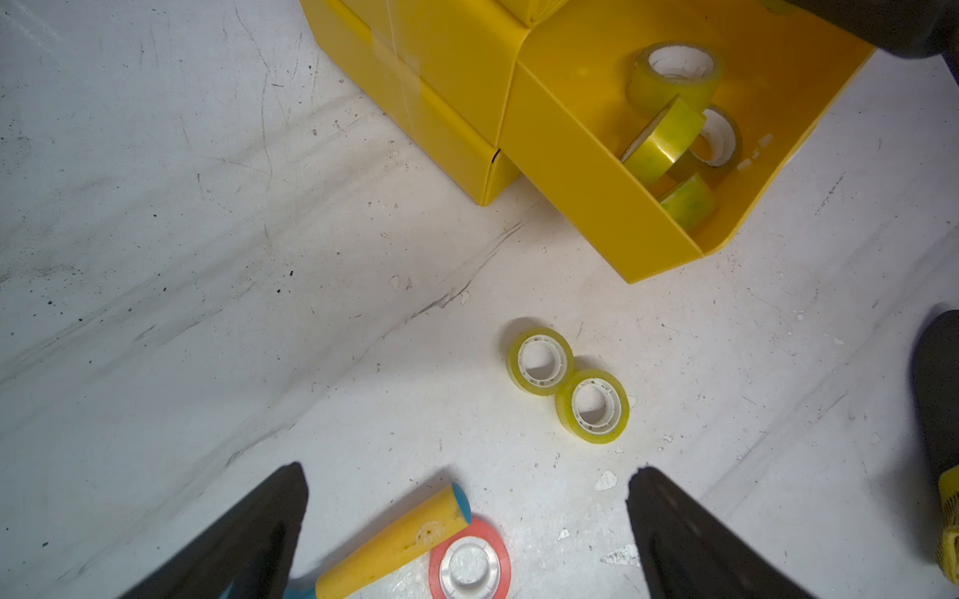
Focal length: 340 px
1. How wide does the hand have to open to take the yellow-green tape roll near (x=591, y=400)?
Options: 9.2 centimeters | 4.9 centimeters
4.9 centimeters
